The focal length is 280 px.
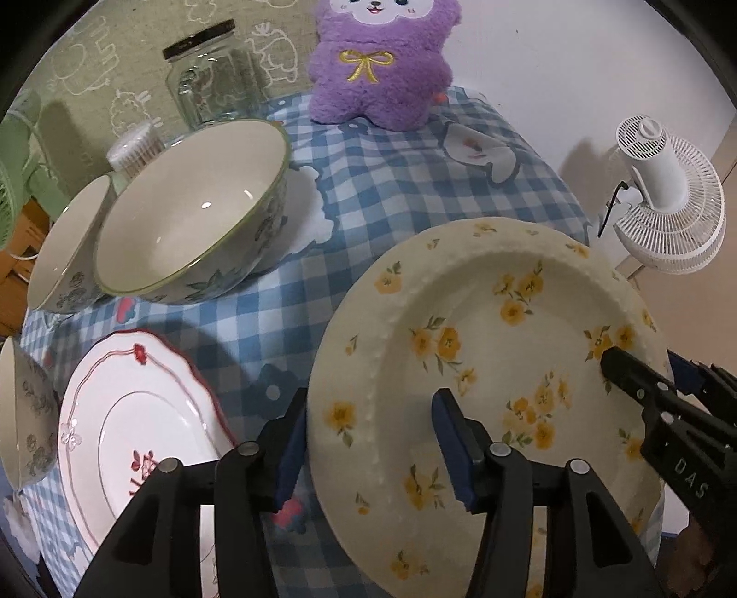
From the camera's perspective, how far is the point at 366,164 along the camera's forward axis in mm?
195

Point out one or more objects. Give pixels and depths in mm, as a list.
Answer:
- large bowl (194, 207): 148 mm
- yellow-flowered plate (484, 368): 135 mm
- checked tablecloth (392, 184): 181 mm
- red-trimmed plate (138, 414): 124 mm

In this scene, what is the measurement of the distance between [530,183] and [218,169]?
23.5 centimetres

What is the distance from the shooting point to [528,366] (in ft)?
0.439

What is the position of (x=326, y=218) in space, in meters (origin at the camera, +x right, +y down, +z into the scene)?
(-0.031, -0.070, 0.180)

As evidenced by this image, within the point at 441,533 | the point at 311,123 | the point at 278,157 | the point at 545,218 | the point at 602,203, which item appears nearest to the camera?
the point at 441,533

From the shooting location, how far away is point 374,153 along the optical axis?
20.3cm

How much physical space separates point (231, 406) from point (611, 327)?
0.727 ft

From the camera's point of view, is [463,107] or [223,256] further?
[463,107]

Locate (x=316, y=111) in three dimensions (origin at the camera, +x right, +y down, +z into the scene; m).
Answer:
(-0.054, -0.206, 0.218)

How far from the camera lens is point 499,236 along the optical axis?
5.04 inches

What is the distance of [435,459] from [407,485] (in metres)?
0.019

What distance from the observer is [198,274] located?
9.9cm

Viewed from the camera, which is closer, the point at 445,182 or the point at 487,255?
the point at 487,255

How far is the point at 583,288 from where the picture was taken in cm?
12.7

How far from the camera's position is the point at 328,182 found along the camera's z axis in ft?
0.635

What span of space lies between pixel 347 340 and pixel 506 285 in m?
0.089

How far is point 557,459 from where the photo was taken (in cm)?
11.4
